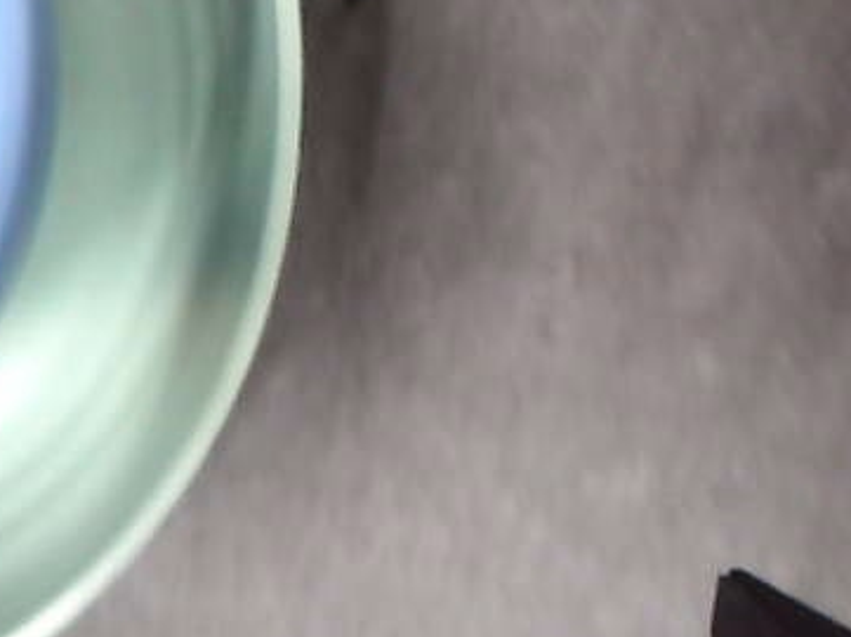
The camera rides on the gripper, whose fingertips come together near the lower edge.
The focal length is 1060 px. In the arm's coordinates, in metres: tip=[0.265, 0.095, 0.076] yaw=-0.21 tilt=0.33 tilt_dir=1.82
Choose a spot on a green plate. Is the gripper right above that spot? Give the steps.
Green plate: pixel (76, 425)
Spot straight below the gripper: (376, 505)
Error right in the picture ≈ -0.048 m
Error up in the picture ≈ 0.014 m
Picture right, in the arm's axes = (cos(yaw), sin(yaw)) = (cos(-0.21), sin(-0.21)) = (0.978, -0.208)
Picture up, in the arm's axes = (-sin(yaw), cos(yaw)) = (0.208, 0.978)
Move = error right * picture right + error up * picture up = -0.048 * (0.978, -0.208) + 0.014 * (0.208, 0.978) = (-0.044, 0.024) m
New position = tip + move = (0.265, 0.095) + (-0.044, 0.024) = (0.221, 0.119) m
Distance to move = sqrt((-0.044)^2 + 0.024^2) = 0.050 m
Lined up (within 0.02 m)? 0.050 >= 0.02, so no
